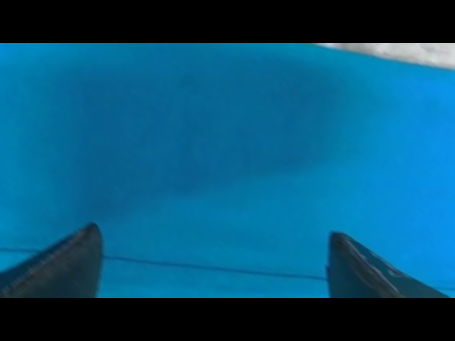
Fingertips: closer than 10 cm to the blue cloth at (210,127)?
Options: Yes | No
Yes
